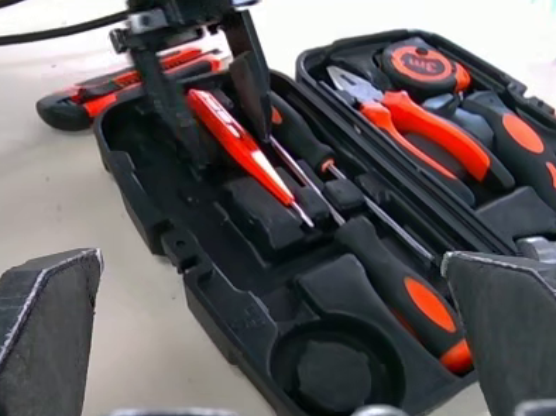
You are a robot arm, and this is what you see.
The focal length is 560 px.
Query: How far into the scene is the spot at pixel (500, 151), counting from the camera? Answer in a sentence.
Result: Looking through the camera, the spot at pixel (500, 151) is about 13.8 in away.
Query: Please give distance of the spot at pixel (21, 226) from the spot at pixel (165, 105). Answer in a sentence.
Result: The straight-line distance between the spot at pixel (21, 226) and the spot at pixel (165, 105) is 4.1 in.
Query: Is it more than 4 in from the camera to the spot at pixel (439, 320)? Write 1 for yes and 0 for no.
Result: 1
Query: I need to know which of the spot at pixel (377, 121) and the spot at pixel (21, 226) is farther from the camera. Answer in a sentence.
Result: Out of the spot at pixel (377, 121) and the spot at pixel (21, 226), the one further from the camera is the spot at pixel (377, 121).
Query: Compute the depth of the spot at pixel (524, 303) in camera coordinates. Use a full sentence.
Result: The distance from the camera to the spot at pixel (524, 303) comes out to 3.1 in.
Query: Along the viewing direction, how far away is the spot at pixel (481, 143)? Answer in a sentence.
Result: In camera coordinates, the spot at pixel (481, 143) has a depth of 13.8 in.
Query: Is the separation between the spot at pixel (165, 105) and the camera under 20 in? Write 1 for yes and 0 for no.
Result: 1
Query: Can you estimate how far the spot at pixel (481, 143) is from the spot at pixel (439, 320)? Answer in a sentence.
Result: The straight-line distance between the spot at pixel (439, 320) and the spot at pixel (481, 143) is 5.7 in.
